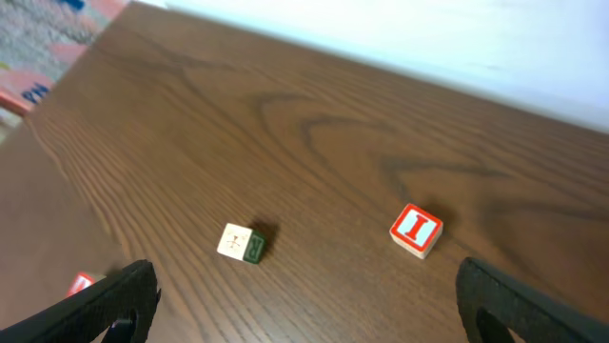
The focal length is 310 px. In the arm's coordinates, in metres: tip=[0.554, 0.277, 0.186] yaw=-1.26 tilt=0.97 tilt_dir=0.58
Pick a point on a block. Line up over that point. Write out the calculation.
Block: at (415, 232)
Going straight down, the gripper lands at: (387, 317)
Error right in the picture ≈ 0.032 m
Error up in the picture ≈ 0.058 m
Picture right, in the arm's axes = (cos(yaw), sin(yaw)) = (cos(-1.26), sin(-1.26)) = (0.306, -0.952)
Picture up, in the arm's axes = (-sin(yaw), cos(yaw)) = (0.952, 0.306)
Move = error right × picture right + error up × picture up = 0.032 × (0.306, -0.952) + 0.058 × (0.952, 0.306) = (0.065, -0.013) m
Goal = tip + move = (0.554, 0.277) + (0.065, -0.013) = (0.619, 0.264) m
Length of the move = √(0.065² + (-0.013)²) = 0.066 m
Lined up already (within 0.02 m)? 0.066 ≥ 0.02, so no
